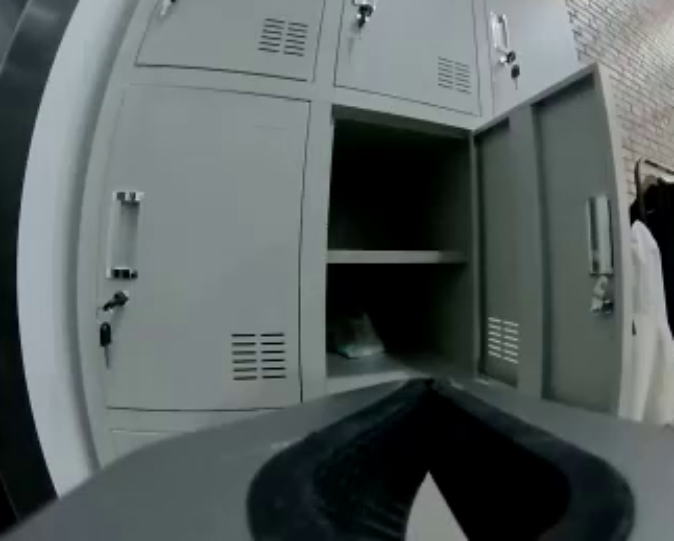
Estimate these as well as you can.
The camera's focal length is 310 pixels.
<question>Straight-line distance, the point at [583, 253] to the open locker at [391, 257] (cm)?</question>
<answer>About 25.2 cm.</answer>
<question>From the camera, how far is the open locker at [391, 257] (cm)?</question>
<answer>About 43.7 cm.</answer>
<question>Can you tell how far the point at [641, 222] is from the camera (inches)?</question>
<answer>About 31.4 in.</answer>
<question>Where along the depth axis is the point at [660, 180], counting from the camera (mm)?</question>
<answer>About 776 mm.</answer>
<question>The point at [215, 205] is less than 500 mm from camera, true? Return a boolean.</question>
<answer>True</answer>
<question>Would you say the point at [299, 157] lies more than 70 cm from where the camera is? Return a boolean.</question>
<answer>False</answer>
